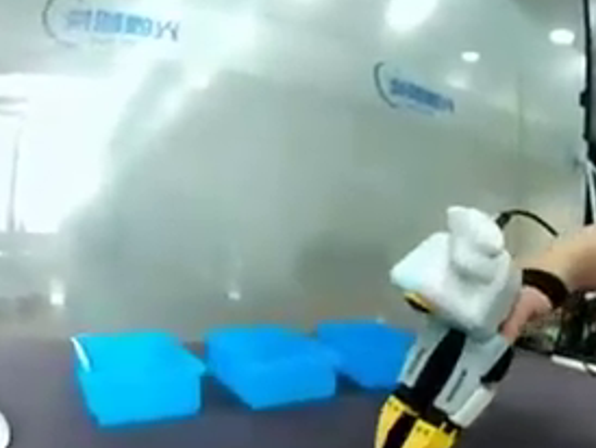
Input: Find the depth of the surface at (57, 105). [cm] A rough figure will do.
Output: 65
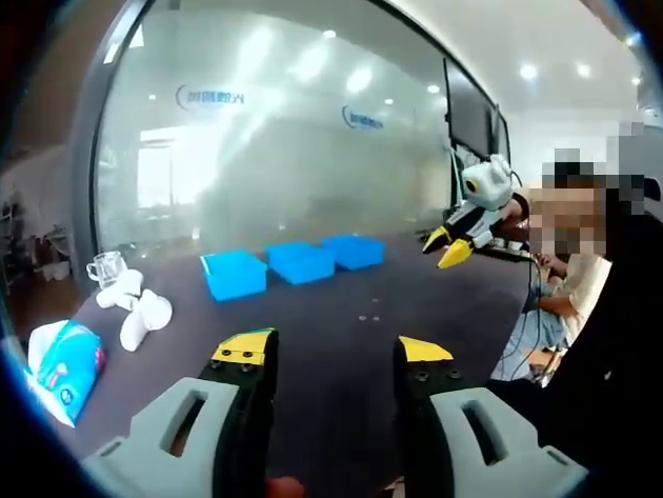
Input: Find the depth of the surface at (363, 95). [cm] A rough figure will do.
Output: 82
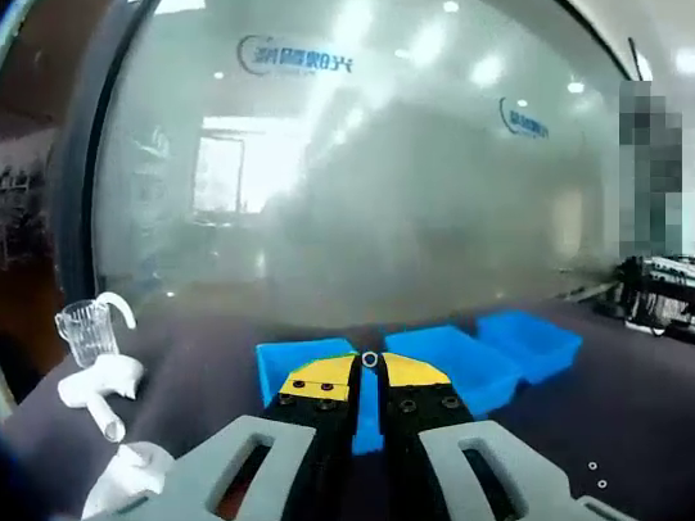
Input: Find the depth of the surface at (519, 204). [cm] A rough figure will do.
Output: 60
